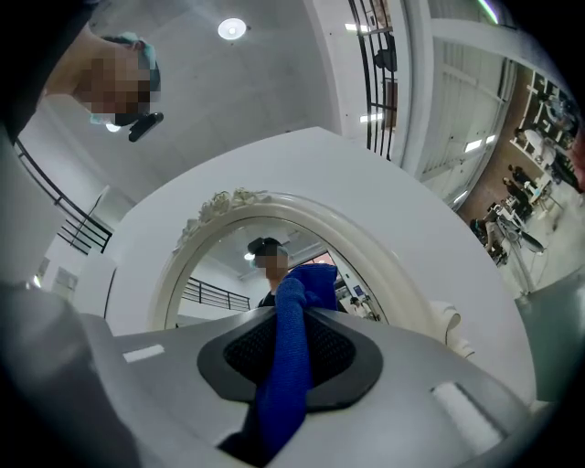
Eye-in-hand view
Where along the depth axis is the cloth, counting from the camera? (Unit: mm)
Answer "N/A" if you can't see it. 110
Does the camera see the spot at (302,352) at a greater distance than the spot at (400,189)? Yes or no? no
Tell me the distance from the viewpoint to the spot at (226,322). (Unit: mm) 70
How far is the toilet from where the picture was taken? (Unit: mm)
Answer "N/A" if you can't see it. N/A
